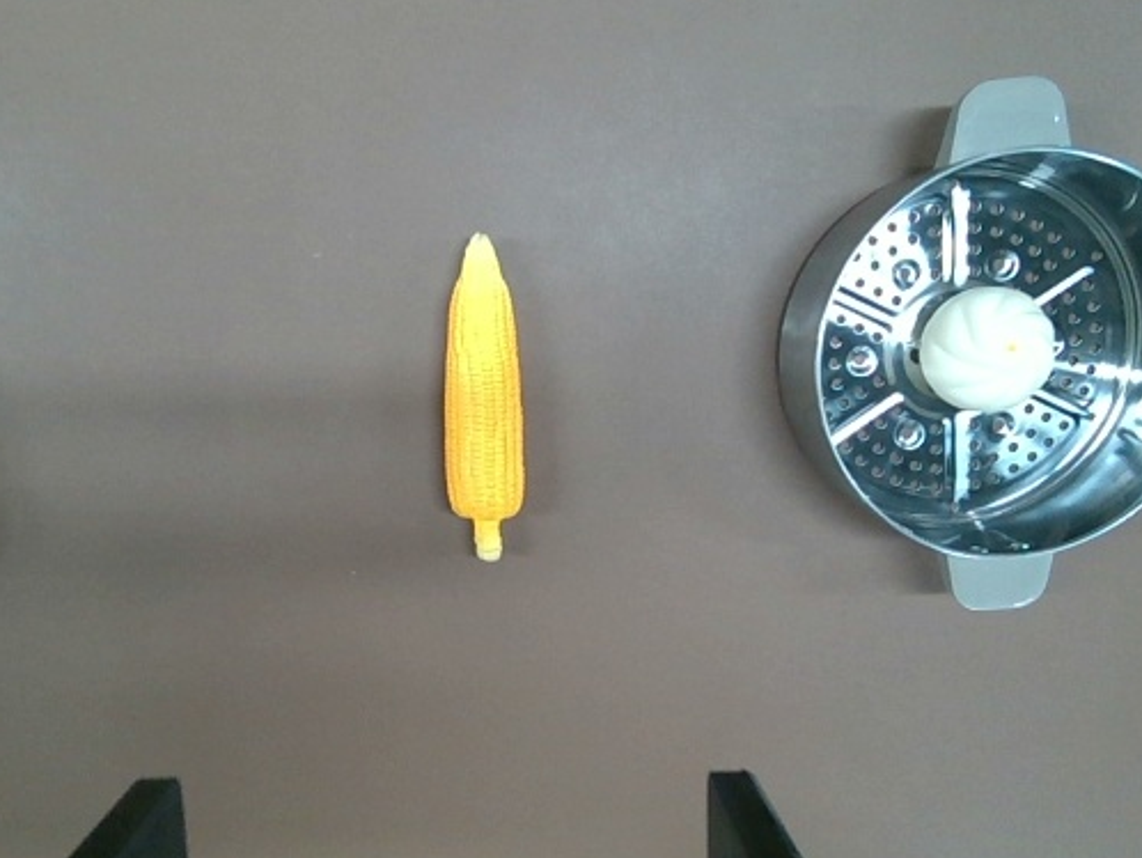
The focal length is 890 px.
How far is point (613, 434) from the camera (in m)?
0.594
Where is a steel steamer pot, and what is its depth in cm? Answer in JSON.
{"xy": [1003, 356], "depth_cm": 54.0}
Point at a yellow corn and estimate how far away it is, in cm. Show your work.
Position in the image: (485, 379)
Opposite edges: (485, 235), (485, 560)
Size in pixels = 560 - 235 = 325 px
True size ≈ 20.9 cm
Depth = focal length * true size / size in pixels = 890 * 20.9 / 325 = 57.2 cm
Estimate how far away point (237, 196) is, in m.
0.566
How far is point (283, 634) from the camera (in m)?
0.625
